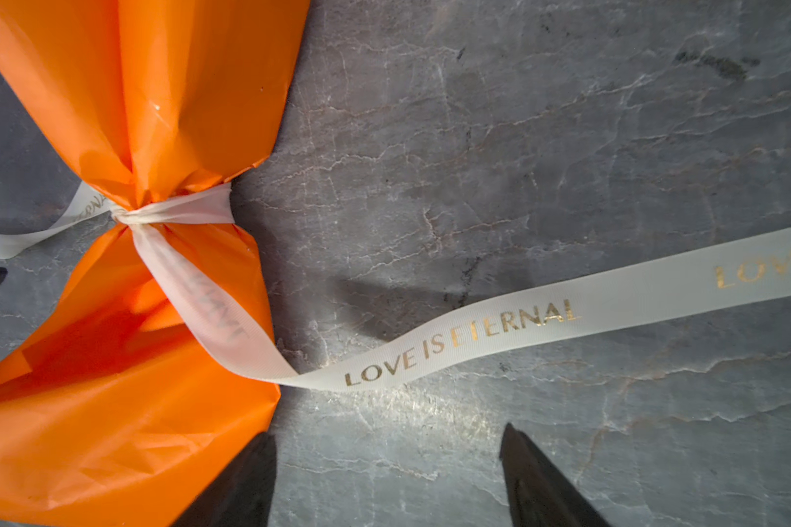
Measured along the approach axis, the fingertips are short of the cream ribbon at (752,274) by 0.055 metres.
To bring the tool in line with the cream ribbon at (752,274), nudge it right.
